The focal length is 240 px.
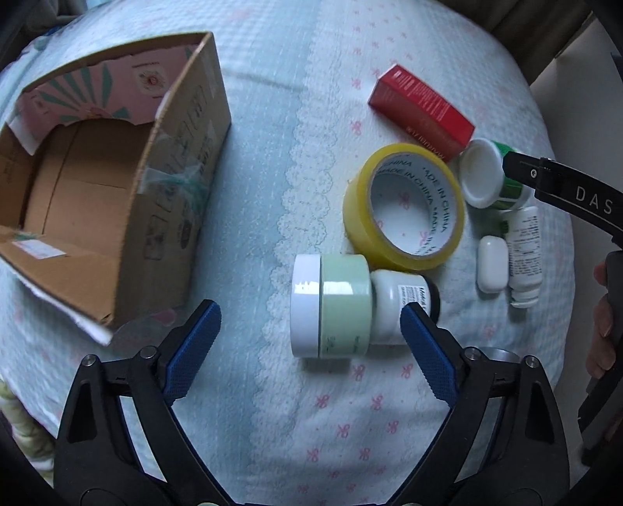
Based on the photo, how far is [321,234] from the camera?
0.695 ft

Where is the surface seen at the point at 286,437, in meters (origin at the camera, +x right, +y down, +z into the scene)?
(-0.024, 0.185, 0.169)

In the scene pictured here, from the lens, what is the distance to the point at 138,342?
0.535 feet

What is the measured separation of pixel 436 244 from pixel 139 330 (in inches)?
11.09

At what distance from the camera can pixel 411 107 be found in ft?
0.69

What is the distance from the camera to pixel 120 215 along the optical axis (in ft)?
0.57

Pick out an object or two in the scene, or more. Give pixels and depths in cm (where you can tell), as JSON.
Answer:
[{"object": "yellow tape roll", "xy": [405, 210], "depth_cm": 22.8}, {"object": "black lid", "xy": [434, 299], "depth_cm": 16.0}, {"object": "open cardboard box", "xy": [97, 187]}, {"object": "red box", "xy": [421, 109], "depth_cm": 20.6}, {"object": "small silver cap", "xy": [495, 354]}, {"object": "pale green jar", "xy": [343, 307], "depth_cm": 13.4}]

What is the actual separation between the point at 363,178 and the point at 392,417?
0.766ft

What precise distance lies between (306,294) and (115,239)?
0.619 feet

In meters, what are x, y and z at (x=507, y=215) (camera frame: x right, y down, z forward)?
(0.260, -0.036, 0.237)

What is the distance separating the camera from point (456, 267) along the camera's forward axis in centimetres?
22.3

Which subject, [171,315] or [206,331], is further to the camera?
[171,315]

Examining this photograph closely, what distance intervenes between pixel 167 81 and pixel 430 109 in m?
0.26

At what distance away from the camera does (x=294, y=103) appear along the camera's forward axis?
0.23 m

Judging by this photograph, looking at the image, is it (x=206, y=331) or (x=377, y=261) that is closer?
(x=206, y=331)

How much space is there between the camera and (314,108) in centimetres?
23.3

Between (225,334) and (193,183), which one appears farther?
(225,334)

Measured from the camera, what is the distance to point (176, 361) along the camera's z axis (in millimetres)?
65
